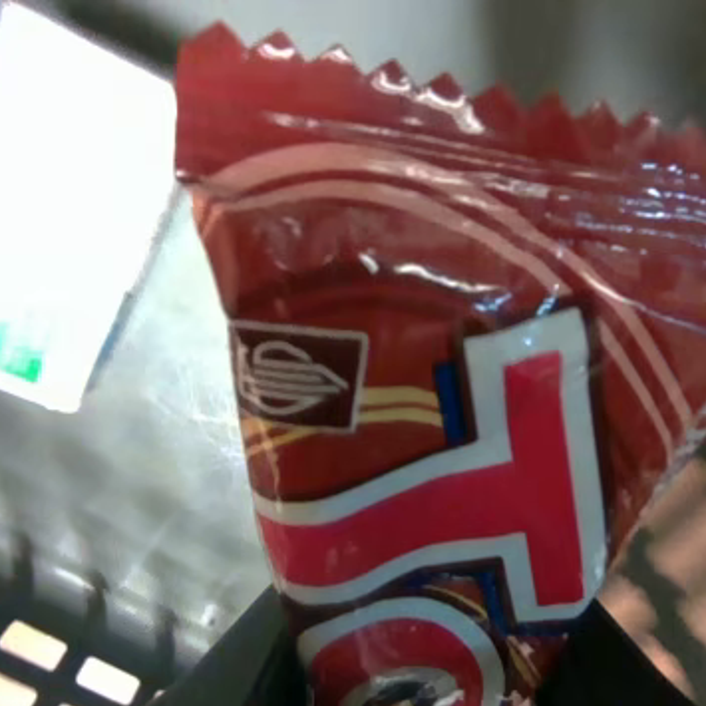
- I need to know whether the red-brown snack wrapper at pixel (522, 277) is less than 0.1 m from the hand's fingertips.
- Yes.
